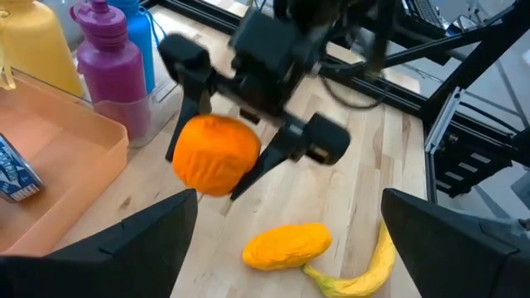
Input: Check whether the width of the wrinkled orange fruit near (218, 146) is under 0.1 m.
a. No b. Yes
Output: b. Yes
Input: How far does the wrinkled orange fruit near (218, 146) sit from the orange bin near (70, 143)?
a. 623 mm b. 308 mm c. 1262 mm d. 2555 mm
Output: b. 308 mm
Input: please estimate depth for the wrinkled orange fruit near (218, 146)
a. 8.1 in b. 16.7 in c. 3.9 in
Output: a. 8.1 in
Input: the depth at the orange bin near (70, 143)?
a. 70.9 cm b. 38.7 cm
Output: b. 38.7 cm
